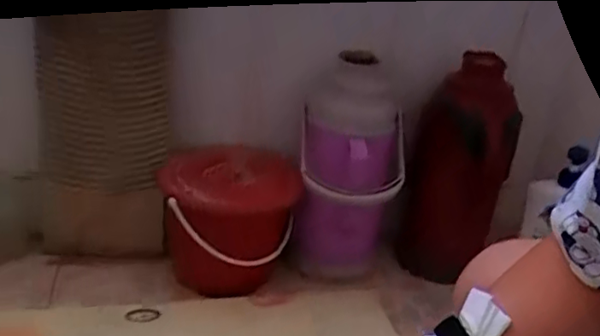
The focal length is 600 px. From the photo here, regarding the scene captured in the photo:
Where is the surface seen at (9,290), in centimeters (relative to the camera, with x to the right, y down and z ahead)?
(-48.8, 20.6, 101.0)

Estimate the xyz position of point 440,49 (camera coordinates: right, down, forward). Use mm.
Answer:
(221, -186, 944)

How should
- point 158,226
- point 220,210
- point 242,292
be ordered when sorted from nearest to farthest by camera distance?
1. point 220,210
2. point 242,292
3. point 158,226

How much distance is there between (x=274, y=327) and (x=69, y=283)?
1.260 feet

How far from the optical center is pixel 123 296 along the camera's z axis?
42.47 inches

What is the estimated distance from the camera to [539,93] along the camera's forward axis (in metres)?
1.12

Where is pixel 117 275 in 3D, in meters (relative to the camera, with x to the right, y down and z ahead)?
(-0.322, 0.189, 1.060)

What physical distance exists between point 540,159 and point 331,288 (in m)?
0.49

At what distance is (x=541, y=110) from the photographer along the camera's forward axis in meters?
1.14

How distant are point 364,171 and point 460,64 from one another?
0.24 metres

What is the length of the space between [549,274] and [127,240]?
3.150 ft

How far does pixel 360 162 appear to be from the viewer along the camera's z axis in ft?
2.95

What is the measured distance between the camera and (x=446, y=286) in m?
1.02

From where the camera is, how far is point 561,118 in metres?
1.17

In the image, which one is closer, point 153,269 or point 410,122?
point 410,122

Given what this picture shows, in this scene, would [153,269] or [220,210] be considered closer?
[220,210]

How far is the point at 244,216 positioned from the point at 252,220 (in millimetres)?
24

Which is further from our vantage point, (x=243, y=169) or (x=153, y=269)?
(x=153, y=269)

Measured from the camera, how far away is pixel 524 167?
3.727 ft

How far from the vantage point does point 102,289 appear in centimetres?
106.0

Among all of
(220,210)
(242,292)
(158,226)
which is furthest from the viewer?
(158,226)

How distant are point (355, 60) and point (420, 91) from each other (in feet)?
0.46

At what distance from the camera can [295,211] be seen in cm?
101.2
